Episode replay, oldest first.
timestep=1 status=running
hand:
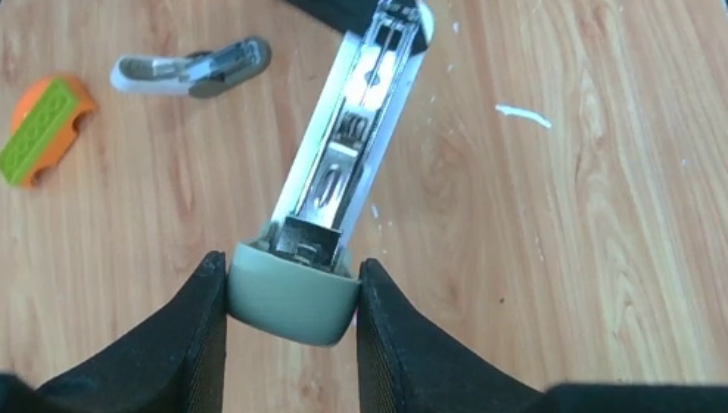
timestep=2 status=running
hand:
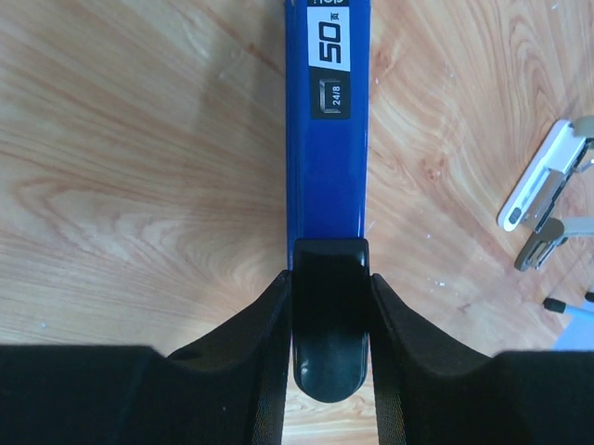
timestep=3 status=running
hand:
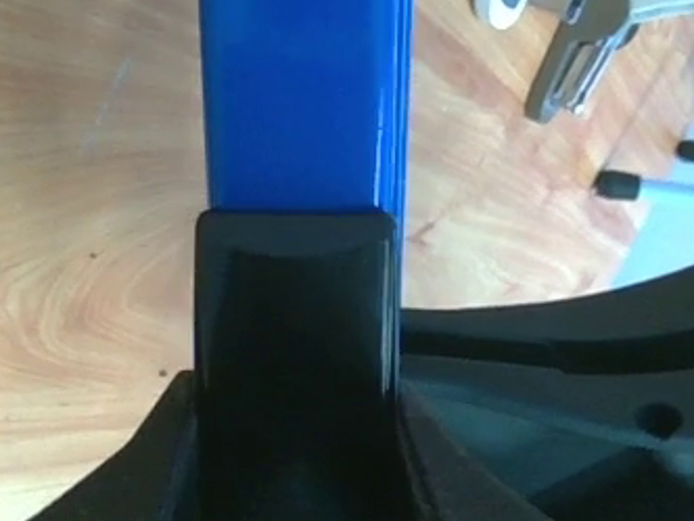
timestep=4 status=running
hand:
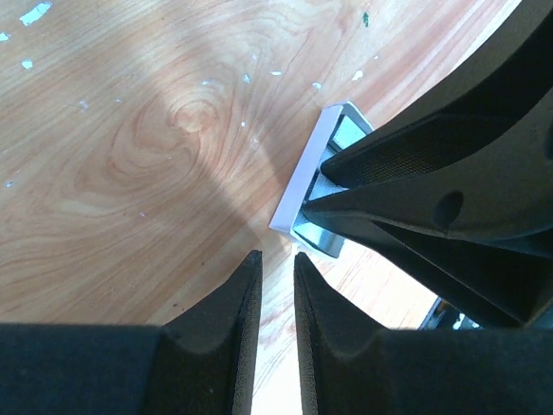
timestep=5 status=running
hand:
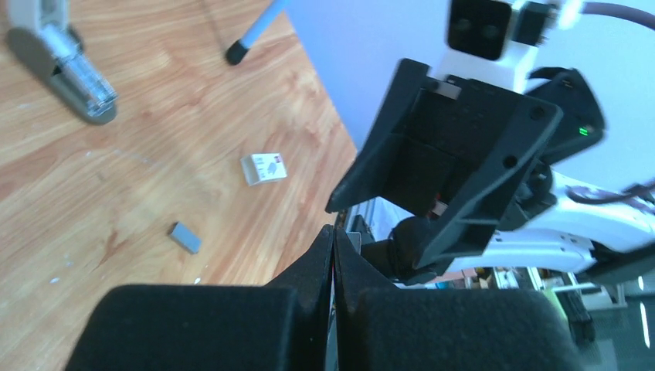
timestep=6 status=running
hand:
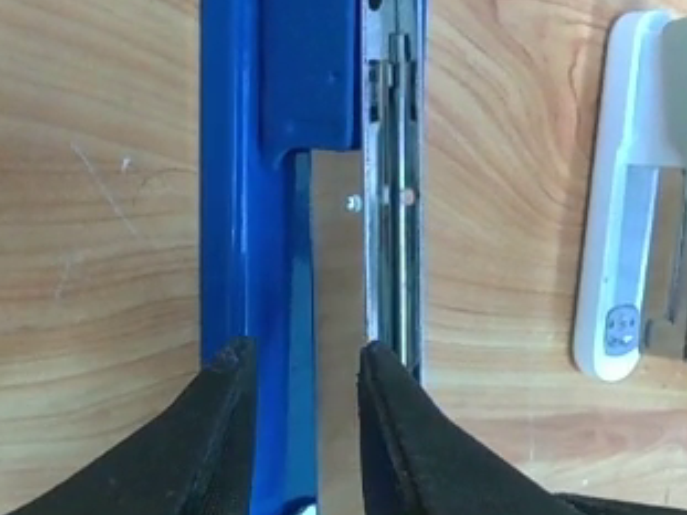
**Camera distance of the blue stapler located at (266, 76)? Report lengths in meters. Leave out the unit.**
0.166

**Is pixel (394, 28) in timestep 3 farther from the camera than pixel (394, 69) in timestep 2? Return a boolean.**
false

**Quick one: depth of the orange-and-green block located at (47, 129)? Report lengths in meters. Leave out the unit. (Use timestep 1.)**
0.497

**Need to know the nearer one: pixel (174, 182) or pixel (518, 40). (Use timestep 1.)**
pixel (518, 40)

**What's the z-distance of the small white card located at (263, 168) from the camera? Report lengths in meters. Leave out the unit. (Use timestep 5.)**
0.364

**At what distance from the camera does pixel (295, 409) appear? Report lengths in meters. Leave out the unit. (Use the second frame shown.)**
0.290

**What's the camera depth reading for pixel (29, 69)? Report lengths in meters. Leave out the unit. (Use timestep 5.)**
0.200

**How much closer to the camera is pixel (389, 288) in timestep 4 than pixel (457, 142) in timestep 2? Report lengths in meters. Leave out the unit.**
0.048

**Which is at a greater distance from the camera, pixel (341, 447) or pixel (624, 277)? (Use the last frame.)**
pixel (624, 277)

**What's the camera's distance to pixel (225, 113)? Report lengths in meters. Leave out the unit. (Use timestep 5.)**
0.361

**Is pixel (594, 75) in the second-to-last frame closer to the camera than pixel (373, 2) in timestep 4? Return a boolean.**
false

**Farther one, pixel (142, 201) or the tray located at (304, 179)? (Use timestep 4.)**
tray located at (304, 179)

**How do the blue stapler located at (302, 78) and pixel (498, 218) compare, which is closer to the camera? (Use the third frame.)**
blue stapler located at (302, 78)

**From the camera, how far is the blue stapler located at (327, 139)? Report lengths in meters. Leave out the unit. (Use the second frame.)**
0.129

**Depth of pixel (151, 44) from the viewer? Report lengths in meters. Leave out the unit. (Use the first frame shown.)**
0.503

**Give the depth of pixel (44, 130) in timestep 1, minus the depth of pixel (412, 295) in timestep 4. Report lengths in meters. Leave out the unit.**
0.281

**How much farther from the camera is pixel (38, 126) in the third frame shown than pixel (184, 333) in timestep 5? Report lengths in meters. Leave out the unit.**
0.145

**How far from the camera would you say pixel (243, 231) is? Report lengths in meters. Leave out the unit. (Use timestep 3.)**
0.114

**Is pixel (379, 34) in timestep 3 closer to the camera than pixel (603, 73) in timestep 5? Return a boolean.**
true

